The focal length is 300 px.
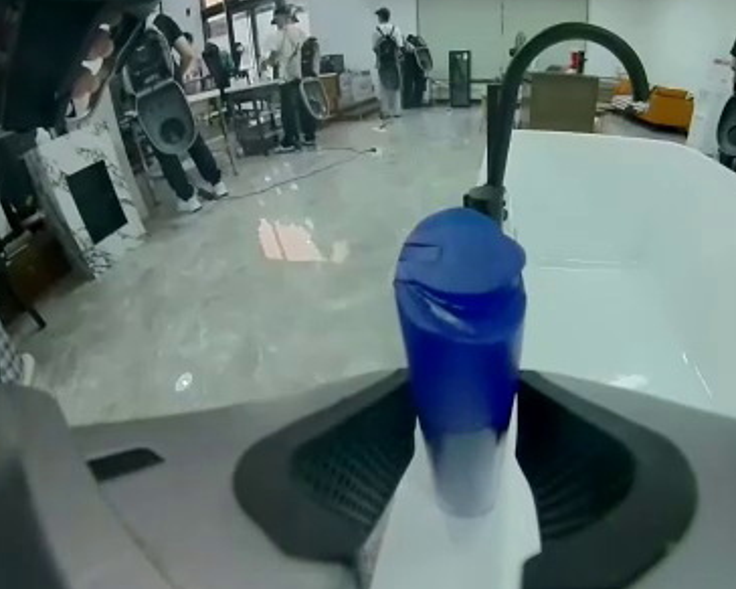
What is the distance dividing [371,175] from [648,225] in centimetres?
203.5

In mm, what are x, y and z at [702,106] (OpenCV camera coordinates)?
(3641, -1962, 1624)

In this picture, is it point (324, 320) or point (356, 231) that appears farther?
point (356, 231)

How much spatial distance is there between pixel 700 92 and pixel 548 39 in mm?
4126

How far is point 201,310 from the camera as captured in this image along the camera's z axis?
1387 millimetres

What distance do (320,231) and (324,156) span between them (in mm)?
1581

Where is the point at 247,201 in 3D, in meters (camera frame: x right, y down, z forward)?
(-0.937, -0.664, 2.300)

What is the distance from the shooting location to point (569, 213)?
85.3 centimetres

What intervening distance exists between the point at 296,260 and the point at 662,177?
1.619 meters

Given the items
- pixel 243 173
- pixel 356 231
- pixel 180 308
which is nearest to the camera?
pixel 180 308

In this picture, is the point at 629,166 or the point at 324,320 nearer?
the point at 629,166

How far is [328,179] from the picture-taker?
7.989 feet

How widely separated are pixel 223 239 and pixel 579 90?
2.478m

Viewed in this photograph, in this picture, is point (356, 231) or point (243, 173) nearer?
point (356, 231)

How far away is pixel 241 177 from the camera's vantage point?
9.281ft

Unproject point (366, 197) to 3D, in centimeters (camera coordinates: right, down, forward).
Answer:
(-2.5, -64.7, 203.2)

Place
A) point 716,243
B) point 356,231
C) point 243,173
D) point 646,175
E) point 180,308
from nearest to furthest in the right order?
point 716,243
point 646,175
point 180,308
point 356,231
point 243,173

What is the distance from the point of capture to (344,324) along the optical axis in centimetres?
119.0

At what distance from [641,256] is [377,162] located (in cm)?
230.9

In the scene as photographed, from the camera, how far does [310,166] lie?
9.016ft

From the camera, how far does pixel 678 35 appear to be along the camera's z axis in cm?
186.9

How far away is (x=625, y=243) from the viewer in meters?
0.797

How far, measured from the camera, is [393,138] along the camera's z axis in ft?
10.682
